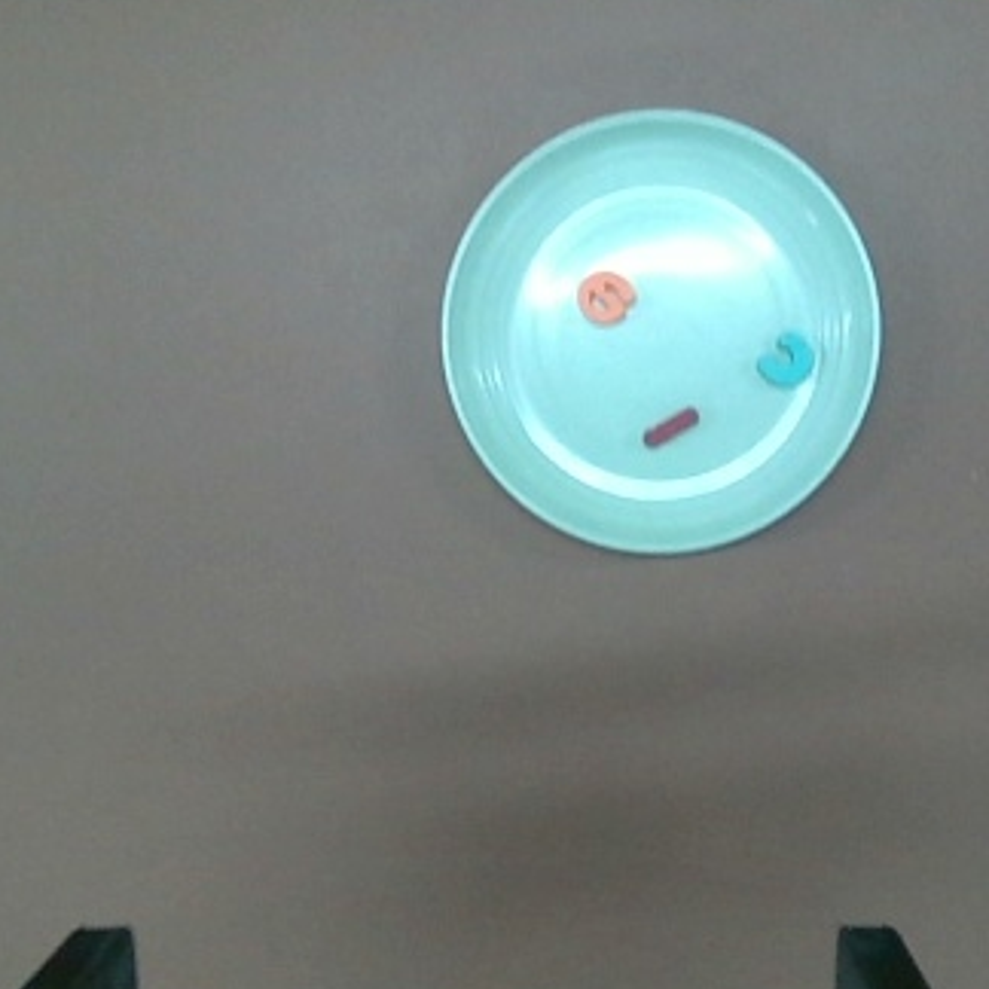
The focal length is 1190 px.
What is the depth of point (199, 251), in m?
0.567
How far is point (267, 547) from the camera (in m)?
0.578
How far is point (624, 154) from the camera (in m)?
0.541
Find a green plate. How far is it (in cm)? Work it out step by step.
Location: (734, 254)
Endpoints: (505, 487), (816, 176)
Size in pixels = √((816 - 505)² + (487 - 176)²) = 440 px
True size ≈ 19.7 cm
Depth = focal length × true size / size in pixels = 1190 × 19.7 / 440 = 53.3 cm
